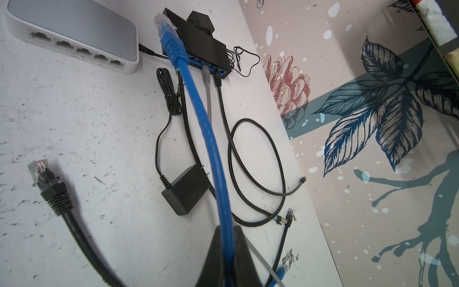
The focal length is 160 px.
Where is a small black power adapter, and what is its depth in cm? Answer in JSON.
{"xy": [190, 186], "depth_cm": 19.6}
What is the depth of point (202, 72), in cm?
31.3
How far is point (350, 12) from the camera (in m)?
0.45
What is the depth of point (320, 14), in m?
0.50
